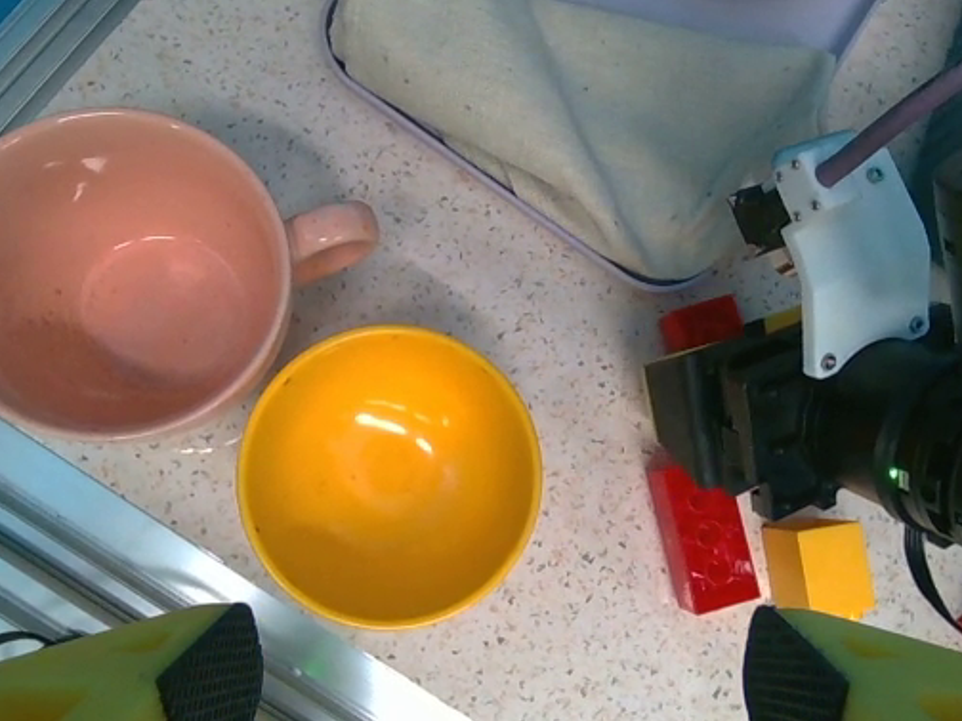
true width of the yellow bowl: 4.3 in.
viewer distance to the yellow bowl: 12.4 in.
